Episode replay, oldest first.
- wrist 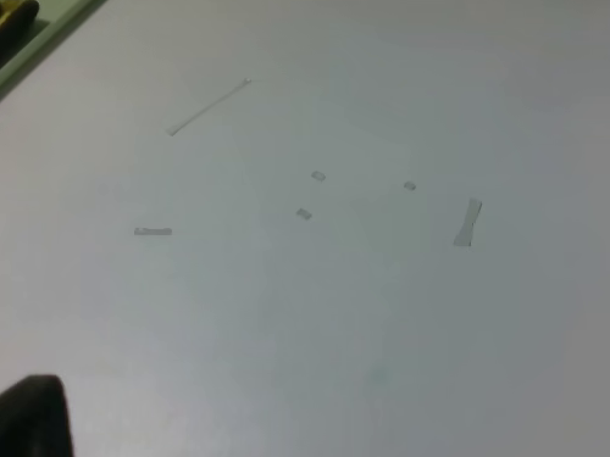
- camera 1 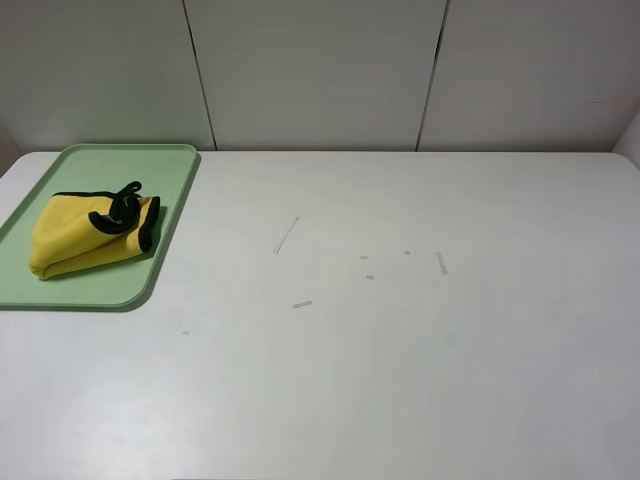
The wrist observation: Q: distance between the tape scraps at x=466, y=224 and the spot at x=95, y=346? around 23.8 centimeters
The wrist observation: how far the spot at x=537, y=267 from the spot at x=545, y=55 around 20.8 centimeters
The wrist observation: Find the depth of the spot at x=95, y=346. around 44.5 centimeters
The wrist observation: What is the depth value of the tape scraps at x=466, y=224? around 46.8 centimeters
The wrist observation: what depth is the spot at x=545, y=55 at around 56.8 centimeters
